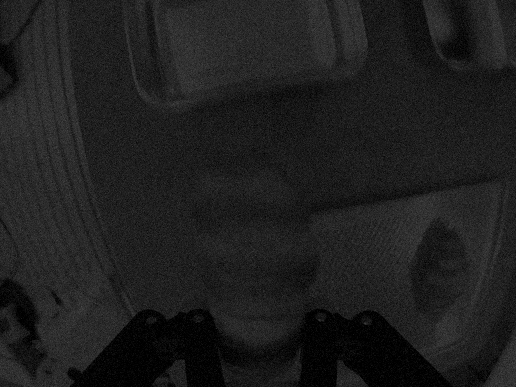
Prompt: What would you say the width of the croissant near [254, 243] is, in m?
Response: 0.043 m

